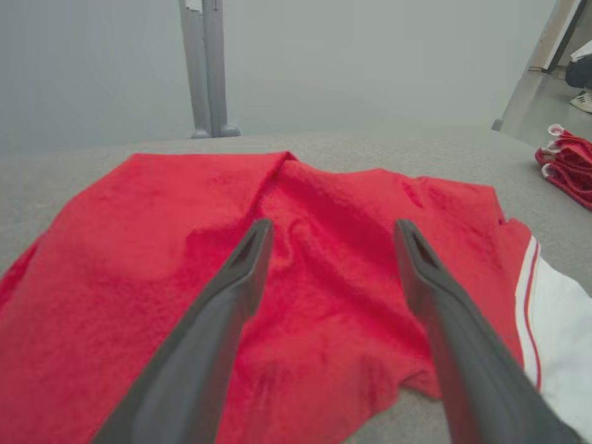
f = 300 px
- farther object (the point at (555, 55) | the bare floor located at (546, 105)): The point at (555, 55).
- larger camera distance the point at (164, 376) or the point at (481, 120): The point at (481, 120).
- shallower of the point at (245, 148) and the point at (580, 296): The point at (580, 296).
